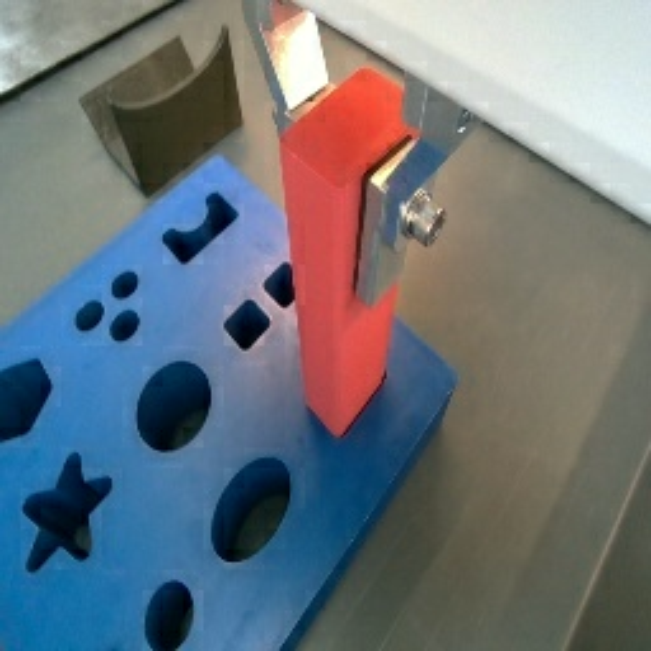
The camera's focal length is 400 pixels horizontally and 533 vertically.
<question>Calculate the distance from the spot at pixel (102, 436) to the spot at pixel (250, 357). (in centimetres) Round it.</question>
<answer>I'd say 9 cm.</answer>
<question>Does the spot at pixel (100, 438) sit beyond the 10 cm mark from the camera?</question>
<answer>Yes</answer>
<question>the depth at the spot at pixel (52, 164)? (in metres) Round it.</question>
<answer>The depth is 0.41 m.</answer>
